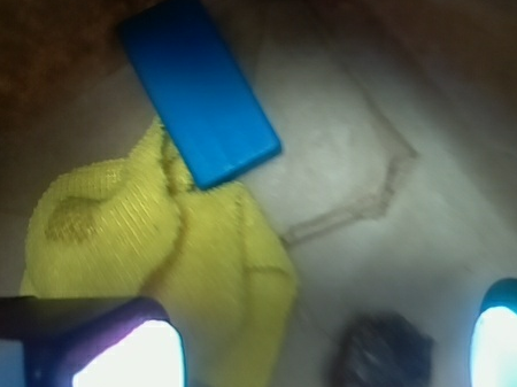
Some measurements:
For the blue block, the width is 2.9 cm.
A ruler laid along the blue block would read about 6.3 cm.
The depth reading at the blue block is 11.9 cm.
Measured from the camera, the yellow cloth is 9.9 cm away.
